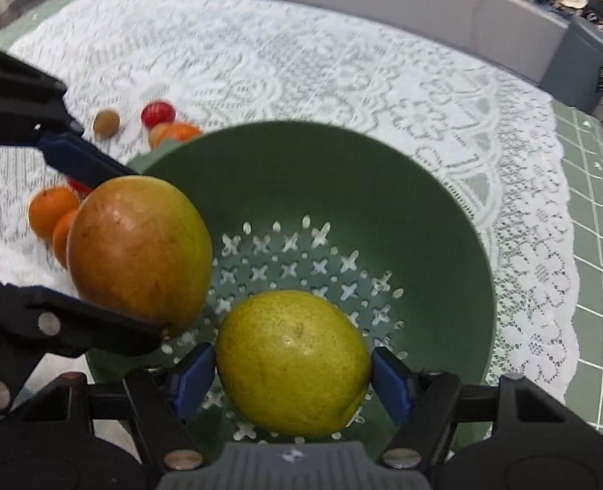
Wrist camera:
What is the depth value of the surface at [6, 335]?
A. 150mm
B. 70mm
B. 70mm
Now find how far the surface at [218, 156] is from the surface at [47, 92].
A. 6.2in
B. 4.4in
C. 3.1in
B. 4.4in
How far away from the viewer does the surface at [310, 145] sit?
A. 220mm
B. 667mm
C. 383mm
A. 220mm
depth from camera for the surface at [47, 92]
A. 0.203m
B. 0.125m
B. 0.125m
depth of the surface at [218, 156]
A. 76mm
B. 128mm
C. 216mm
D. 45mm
C. 216mm
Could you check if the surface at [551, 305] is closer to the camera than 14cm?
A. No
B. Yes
A. No
